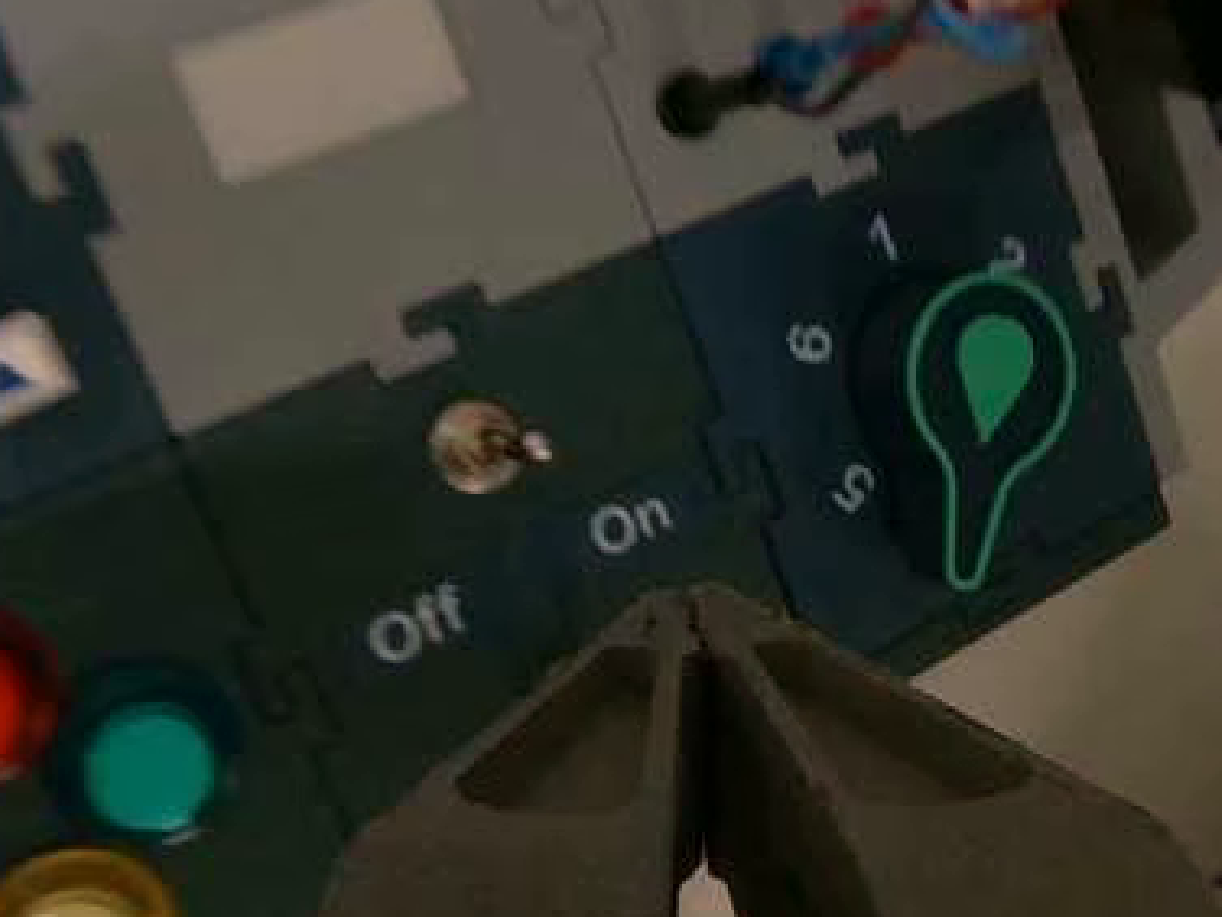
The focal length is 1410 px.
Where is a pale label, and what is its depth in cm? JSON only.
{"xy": [323, 79], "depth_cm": 25.3}
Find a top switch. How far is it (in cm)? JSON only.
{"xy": [482, 447], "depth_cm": 26.5}
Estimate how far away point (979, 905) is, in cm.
7.6
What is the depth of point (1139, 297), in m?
0.32
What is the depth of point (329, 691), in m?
0.26
